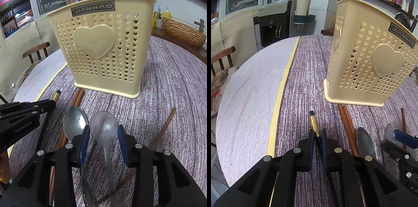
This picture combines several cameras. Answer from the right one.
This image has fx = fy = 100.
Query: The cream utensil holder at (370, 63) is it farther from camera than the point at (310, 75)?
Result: No.
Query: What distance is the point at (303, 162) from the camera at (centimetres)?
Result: 6.7 centimetres.
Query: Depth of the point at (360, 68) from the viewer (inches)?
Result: 4.2 inches.
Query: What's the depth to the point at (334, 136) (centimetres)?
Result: 12.9 centimetres.
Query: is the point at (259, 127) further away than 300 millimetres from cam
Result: No.
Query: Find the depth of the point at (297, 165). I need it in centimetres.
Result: 6.3 centimetres.
